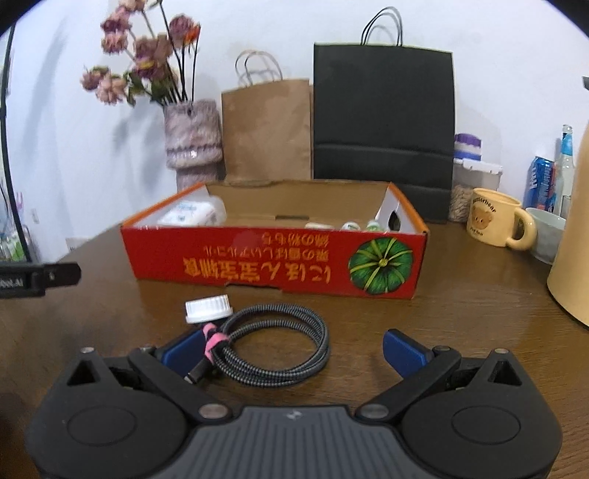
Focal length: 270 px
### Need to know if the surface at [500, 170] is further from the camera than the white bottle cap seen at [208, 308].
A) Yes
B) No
A) Yes

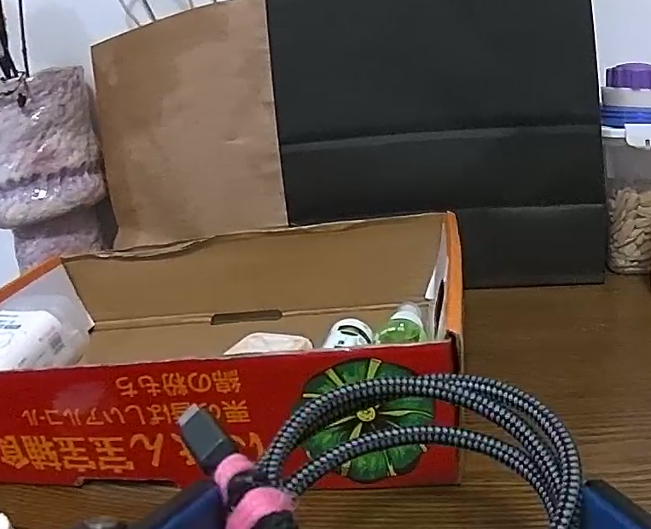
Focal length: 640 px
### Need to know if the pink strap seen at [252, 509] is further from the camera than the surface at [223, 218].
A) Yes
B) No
B) No

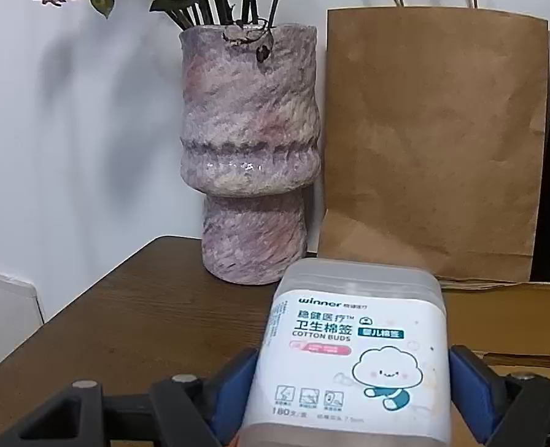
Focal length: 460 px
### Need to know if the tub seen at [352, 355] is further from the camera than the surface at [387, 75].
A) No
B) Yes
A) No

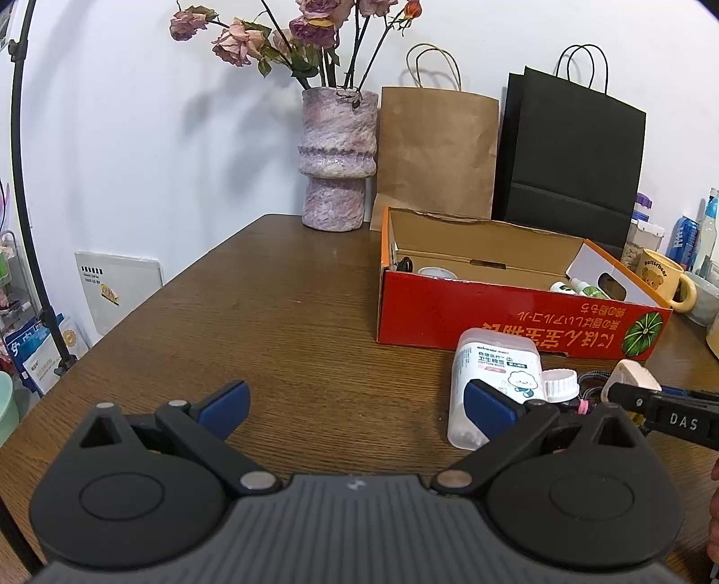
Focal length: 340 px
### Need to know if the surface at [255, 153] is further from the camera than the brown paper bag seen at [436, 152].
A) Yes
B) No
A) Yes

